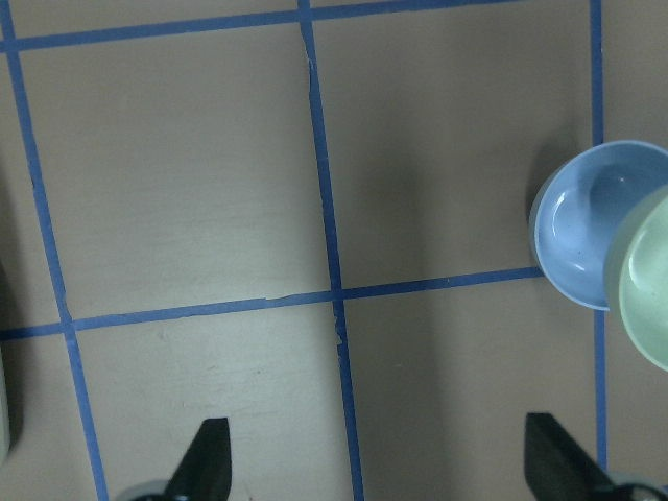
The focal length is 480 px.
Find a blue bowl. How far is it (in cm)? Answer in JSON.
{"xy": [586, 198], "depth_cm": 42.2}
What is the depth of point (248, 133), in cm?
40.6
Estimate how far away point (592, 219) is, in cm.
42.5
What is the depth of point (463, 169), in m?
0.419
